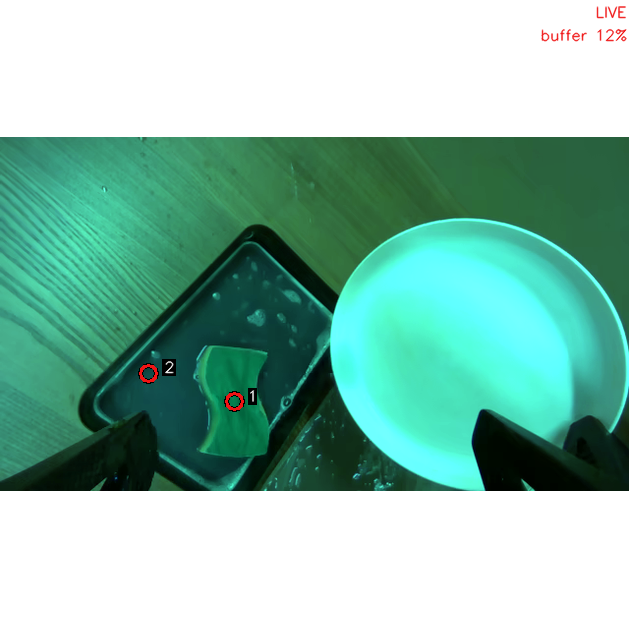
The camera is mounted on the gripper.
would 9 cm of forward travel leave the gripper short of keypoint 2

yes

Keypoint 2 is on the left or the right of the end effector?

left

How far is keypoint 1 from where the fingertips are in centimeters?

27.8 cm

